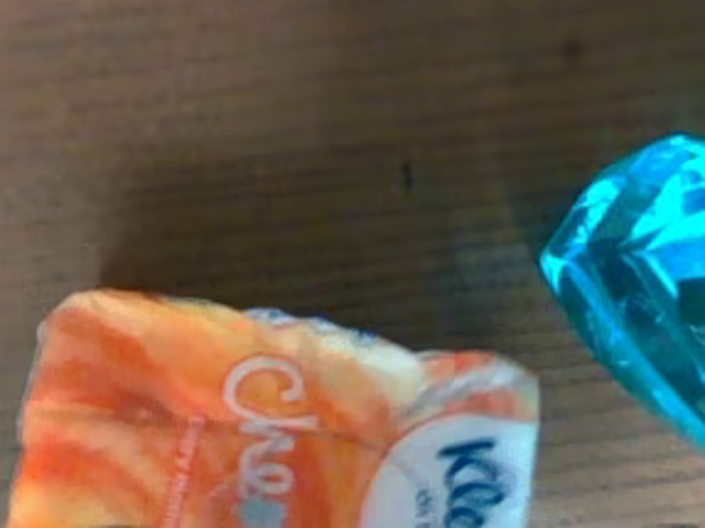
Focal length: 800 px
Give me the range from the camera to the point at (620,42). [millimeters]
146 mm.
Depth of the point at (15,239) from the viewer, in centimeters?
14.0 cm.
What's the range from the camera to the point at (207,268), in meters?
0.140 m.
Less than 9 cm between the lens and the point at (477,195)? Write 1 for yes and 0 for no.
0
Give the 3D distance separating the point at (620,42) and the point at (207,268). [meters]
0.085 m.
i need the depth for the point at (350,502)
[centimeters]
10.5 cm.
